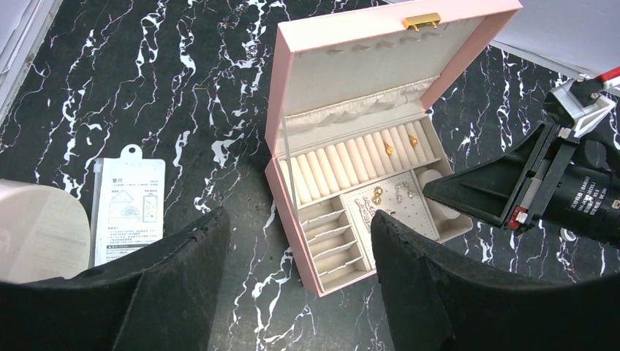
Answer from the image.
**Question:** Which vertical direction in the image is the box at 368,62 from the white tag? Answer up or down.
**Answer:** up

**Question:** Are the parallel jaws to the left of the white tag? Answer yes or no.
**Answer:** no

**Question:** Which side of the image would the white tag move toward on its way to the box at 368,62, the left or the right?
**Answer:** right

**Question:** If the gripper moves 12 cm forward, will its fingertips overshoot the white tag? Answer yes or no.
**Answer:** no

